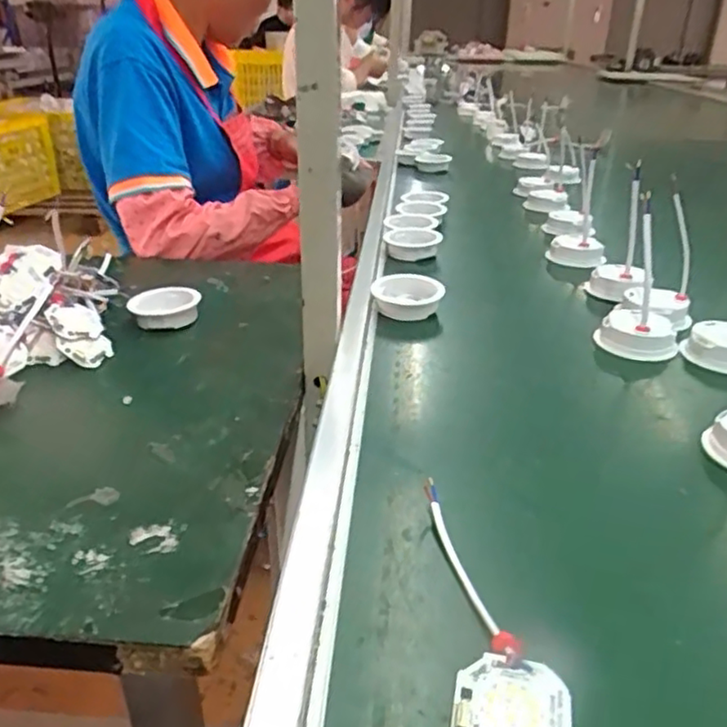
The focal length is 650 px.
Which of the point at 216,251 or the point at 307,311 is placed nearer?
the point at 307,311

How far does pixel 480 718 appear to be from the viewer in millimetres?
271

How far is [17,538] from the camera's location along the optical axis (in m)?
0.403

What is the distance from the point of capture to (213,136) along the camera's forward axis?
99.5 cm

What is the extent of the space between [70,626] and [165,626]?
0.050 meters

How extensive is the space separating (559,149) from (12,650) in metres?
1.464

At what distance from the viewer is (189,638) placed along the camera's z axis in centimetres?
34.2

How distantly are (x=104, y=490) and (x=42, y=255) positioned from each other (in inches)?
12.82

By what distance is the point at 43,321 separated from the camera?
616 mm

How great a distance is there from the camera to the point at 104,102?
89.8 centimetres

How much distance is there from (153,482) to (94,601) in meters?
0.109

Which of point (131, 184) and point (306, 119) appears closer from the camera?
point (306, 119)

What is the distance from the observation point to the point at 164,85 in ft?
3.007

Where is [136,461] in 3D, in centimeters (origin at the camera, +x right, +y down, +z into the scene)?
(-16.7, 7.2, 48.1)

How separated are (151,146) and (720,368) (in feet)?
2.387

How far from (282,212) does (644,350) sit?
565mm

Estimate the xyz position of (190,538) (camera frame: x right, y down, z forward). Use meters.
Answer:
(-0.107, 0.109, 0.406)

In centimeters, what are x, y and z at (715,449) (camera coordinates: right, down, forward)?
(24.1, 5.9, 44.8)

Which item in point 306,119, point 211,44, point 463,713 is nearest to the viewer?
point 463,713

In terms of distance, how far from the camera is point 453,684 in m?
0.286

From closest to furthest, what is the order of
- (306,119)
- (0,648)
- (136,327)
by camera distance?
(0,648), (306,119), (136,327)

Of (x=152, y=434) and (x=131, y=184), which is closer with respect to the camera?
(x=152, y=434)

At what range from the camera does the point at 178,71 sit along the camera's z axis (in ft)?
3.089
